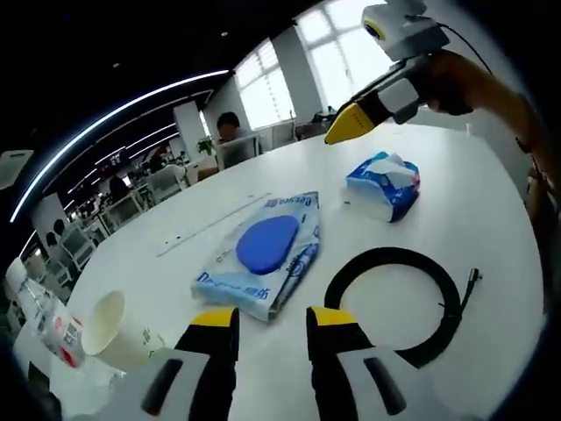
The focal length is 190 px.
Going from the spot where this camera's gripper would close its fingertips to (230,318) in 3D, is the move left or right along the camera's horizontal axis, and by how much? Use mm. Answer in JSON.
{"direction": "left", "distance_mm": 25}

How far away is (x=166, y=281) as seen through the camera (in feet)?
0.802

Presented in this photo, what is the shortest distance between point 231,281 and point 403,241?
0.690 feet

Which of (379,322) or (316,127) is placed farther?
(316,127)

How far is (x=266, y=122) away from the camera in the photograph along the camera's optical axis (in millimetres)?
3689

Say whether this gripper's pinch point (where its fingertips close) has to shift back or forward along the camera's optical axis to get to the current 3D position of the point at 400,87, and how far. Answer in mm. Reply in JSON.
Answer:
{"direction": "back", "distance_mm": 35}

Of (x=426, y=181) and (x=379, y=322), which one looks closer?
(x=379, y=322)

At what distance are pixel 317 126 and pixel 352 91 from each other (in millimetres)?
736

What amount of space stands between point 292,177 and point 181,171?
2448 mm

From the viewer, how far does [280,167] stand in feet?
2.113

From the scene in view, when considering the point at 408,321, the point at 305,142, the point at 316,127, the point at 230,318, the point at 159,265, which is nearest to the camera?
the point at 230,318

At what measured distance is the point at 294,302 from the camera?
0.170 m

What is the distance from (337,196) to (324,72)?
2.761m

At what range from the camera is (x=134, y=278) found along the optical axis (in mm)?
270

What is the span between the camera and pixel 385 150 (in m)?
0.551

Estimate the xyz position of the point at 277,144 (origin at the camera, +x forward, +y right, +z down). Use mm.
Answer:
(2603, -33, -1136)

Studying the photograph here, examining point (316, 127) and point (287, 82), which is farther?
point (287, 82)

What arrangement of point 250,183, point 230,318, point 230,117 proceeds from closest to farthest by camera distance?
point 230,318, point 250,183, point 230,117

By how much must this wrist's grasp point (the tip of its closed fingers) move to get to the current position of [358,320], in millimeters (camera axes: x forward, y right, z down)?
(6, 69, 35)

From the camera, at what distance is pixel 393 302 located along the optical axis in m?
0.132

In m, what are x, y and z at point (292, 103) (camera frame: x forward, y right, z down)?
(2.774, 0.223, -2.058)

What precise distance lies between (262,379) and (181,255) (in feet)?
0.871

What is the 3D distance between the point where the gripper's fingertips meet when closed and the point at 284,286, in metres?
0.055

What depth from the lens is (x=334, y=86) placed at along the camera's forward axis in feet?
6.729

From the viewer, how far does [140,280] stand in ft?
0.861

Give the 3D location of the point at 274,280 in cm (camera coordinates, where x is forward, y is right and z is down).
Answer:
(18.4, -0.5, 6.2)

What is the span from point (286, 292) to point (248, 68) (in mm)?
4650
